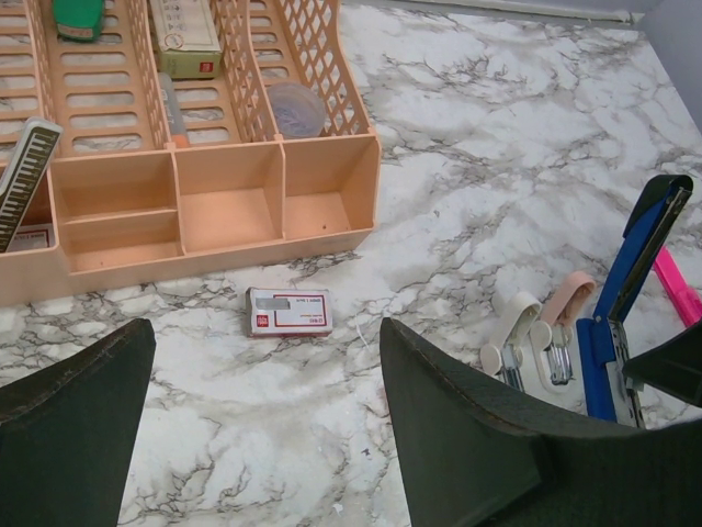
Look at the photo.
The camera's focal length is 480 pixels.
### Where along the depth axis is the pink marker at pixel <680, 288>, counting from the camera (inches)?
20.3 inches

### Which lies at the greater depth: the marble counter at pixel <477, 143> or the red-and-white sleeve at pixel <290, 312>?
the marble counter

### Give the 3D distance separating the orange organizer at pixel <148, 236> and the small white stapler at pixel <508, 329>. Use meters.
0.305 meters

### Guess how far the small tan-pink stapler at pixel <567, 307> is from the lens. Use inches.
16.8 inches

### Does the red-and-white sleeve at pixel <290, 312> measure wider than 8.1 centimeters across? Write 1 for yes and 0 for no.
0

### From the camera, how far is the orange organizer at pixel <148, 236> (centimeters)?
36.7 centimeters

